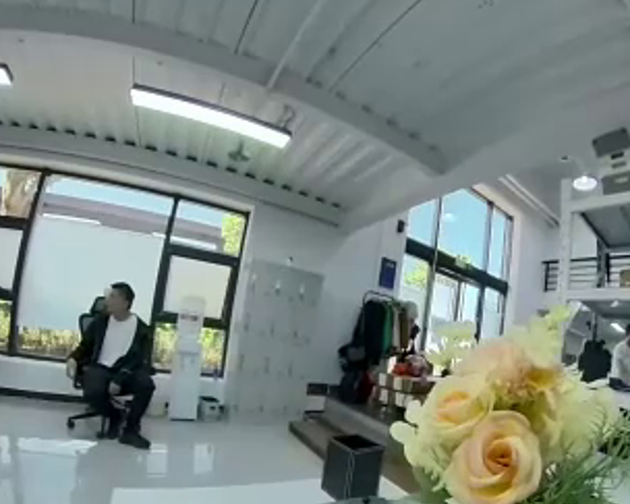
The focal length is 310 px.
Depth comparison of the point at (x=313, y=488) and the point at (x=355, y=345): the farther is the point at (x=355, y=345).
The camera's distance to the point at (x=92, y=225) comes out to 348 cm.
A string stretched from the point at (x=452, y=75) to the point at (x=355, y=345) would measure 308 cm.
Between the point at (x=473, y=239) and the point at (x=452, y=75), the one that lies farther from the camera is the point at (x=473, y=239).
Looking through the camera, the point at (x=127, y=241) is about 360 cm away.
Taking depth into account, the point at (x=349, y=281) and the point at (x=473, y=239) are 321 cm apart.
